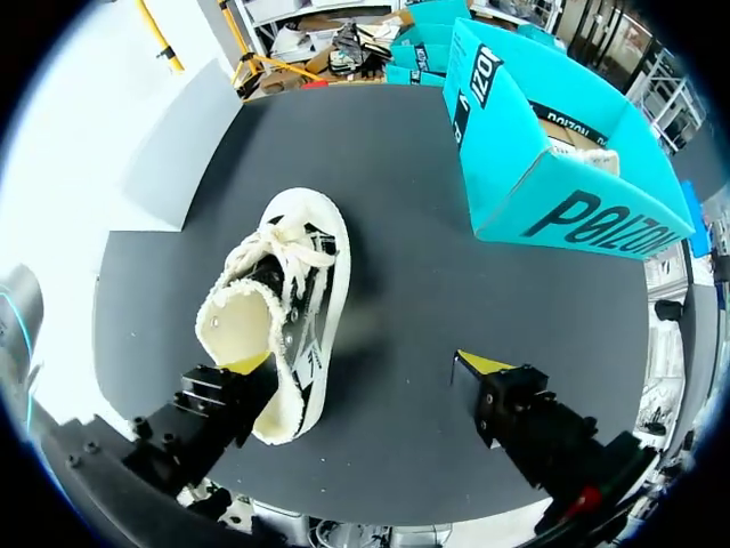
Query: which is deeper pixel (x=521, y=348) or pixel (x=383, y=71)
Result: Pixel (x=383, y=71).
Query: which is deeper pixel (x=496, y=90) or pixel (x=441, y=405)
Result: Pixel (x=441, y=405).
Query: which is deeper pixel (x=525, y=225) or pixel (x=340, y=94)
Result: Pixel (x=340, y=94).
Query: what depth is pixel (x=452, y=192) at
Result: ~267 mm.
Query: How far would I have to move to get from pixel (x=496, y=90) to pixel (x=441, y=405) in a straight line?
Result: ~304 mm.
